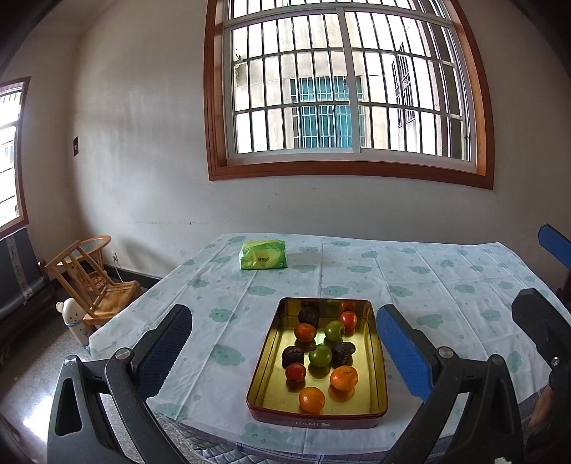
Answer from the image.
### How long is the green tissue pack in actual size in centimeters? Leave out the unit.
13.2

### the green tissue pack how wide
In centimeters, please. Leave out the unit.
8.2

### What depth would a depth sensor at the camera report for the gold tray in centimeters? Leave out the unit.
25.6

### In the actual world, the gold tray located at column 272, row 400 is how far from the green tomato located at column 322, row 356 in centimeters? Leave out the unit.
10.0

